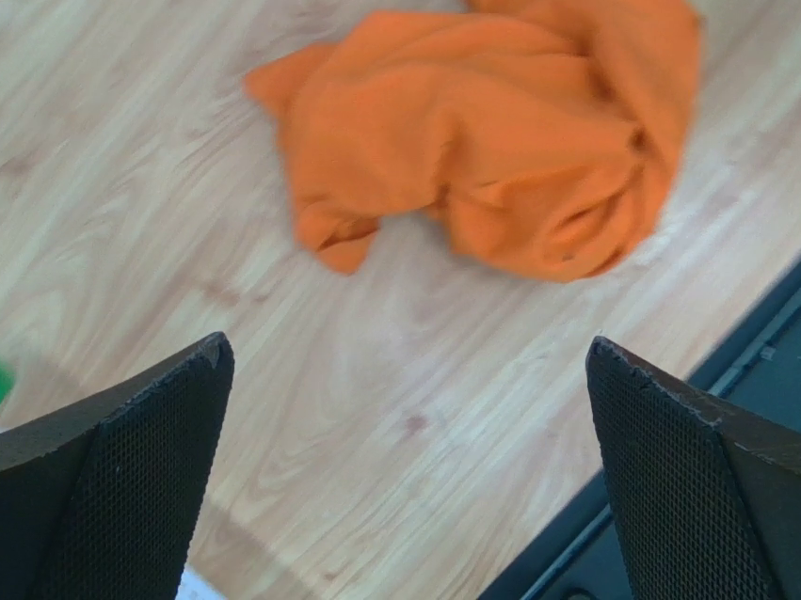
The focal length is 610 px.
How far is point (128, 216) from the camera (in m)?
0.444
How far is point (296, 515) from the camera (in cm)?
44.3
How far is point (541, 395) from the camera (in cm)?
42.2
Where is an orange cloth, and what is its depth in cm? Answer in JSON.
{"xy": [496, 117], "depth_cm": 32.6}
